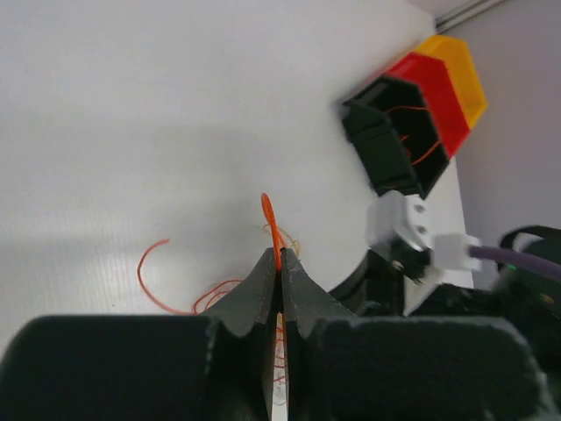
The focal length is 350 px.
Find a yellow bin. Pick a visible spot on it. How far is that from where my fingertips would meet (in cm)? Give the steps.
Where the fingertips would meet: at (278, 255), depth ≈ 14.9 cm
Yellow bin: at (452, 50), depth ≈ 66.4 cm
Forward = object depth - fingertip depth = 66.4 - 14.9 = 51.5 cm
Right of the fingertips ≈ 33.4 cm
Down from the fingertips ≈ -34.0 cm
Total distance = √(forward² + right² + down²) = √(51.5² + 33.4² + (-34.0)²) = 70.2 cm
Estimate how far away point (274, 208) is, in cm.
42.1
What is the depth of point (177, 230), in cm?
34.0
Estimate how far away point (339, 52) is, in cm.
53.1
